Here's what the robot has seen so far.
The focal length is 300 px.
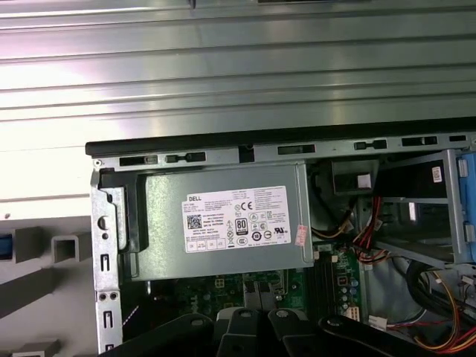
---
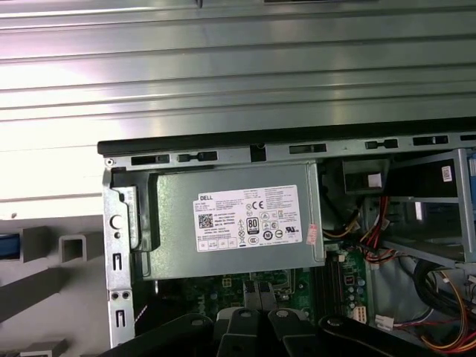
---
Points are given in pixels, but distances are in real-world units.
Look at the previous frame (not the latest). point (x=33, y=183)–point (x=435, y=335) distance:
54.2 centimetres
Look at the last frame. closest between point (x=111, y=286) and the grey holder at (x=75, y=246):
point (x=111, y=286)
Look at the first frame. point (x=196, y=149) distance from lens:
20.7 centimetres
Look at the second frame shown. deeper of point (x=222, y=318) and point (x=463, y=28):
point (x=463, y=28)
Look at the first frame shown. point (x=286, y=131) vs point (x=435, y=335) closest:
point (x=286, y=131)
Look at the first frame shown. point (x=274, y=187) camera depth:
21.8 centimetres
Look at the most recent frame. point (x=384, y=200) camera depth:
31.9 centimetres
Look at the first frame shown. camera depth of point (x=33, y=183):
37.0 centimetres
